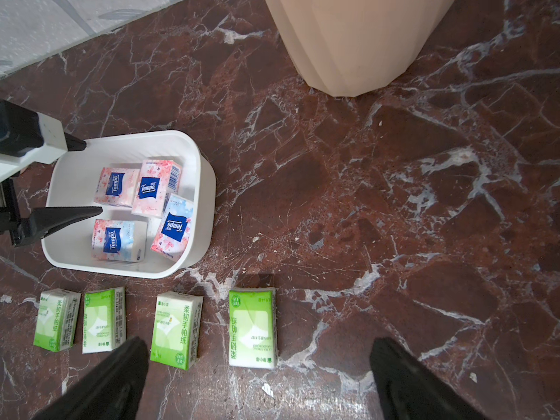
> Quick one: is the white storage box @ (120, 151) leftward of the tool tip?
yes
> How far ahead of the fingertips, in the direction they point, is the white storage box?
28.2 cm
> Estimate how much forward motion is left before the fingertips come level with the green packet @ (253, 344).
10.3 cm
> How far do you have to raise or lower the gripper, in its own frame, to point straight at the white storage box?
up by 0.7 cm
